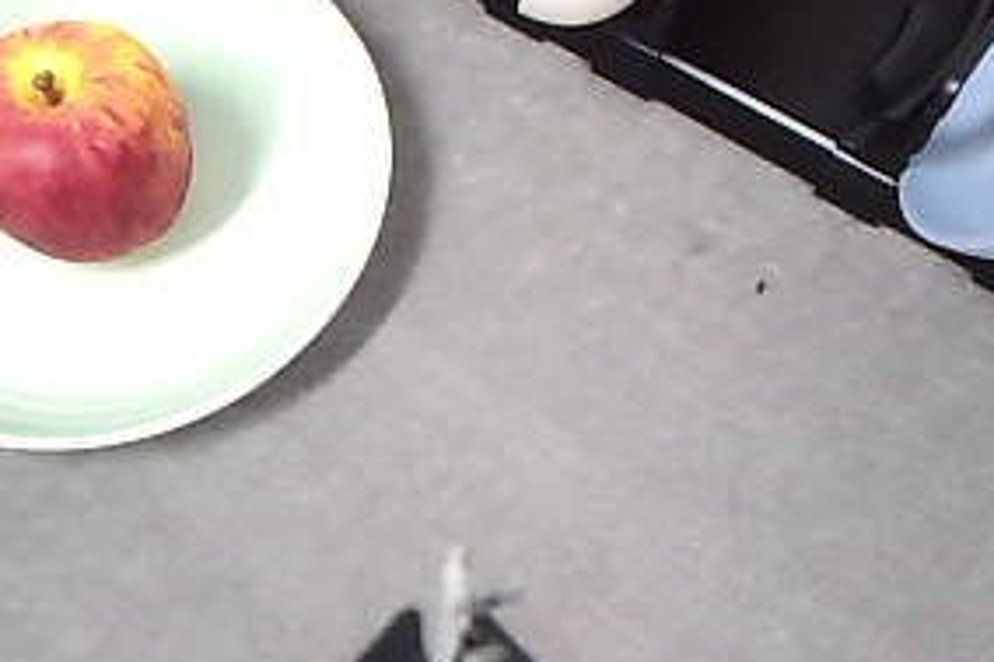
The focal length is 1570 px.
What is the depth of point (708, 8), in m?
0.550
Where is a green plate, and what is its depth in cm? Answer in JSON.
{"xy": [12, 348], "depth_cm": 51.0}
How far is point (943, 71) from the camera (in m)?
0.499
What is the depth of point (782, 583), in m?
0.475
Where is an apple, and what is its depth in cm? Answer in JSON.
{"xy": [64, 124], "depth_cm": 46.8}
